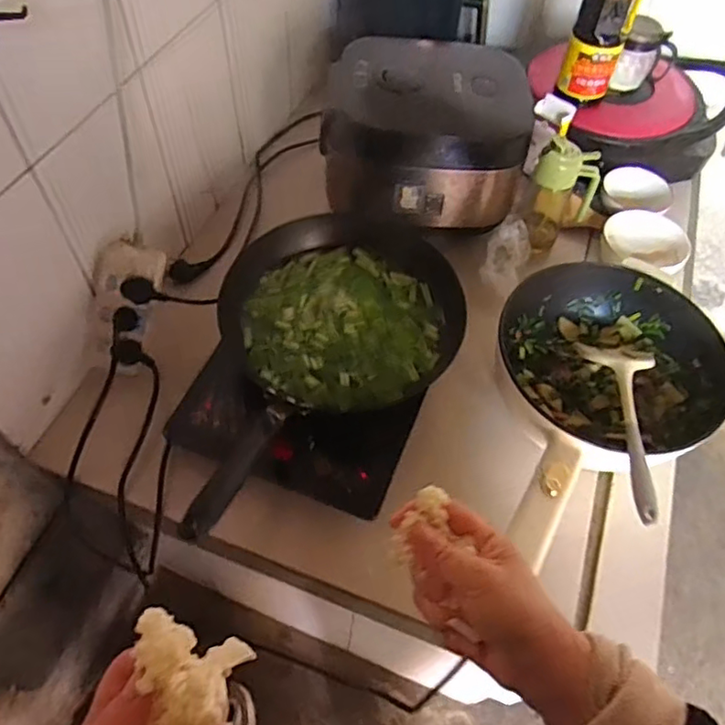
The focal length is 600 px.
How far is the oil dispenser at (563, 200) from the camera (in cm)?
93.9
